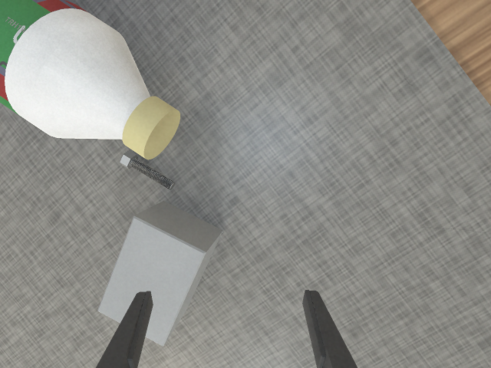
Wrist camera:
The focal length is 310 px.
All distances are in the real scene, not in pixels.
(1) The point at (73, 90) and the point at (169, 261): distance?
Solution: 9.4 cm.
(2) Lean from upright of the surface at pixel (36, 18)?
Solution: 54 degrees.
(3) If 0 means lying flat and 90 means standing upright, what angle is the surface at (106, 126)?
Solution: 44 degrees.
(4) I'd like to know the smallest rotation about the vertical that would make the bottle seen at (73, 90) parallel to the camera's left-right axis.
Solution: 32 degrees.
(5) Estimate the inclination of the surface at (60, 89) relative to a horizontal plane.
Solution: 32 degrees.
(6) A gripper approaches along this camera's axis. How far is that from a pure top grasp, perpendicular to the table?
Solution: 13 degrees.
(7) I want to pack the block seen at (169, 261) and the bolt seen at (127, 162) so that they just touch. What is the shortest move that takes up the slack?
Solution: 1.0 cm.
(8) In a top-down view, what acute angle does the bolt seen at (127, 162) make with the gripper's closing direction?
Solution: 29 degrees.
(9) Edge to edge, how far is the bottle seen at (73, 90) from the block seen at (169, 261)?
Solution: 3.0 cm.
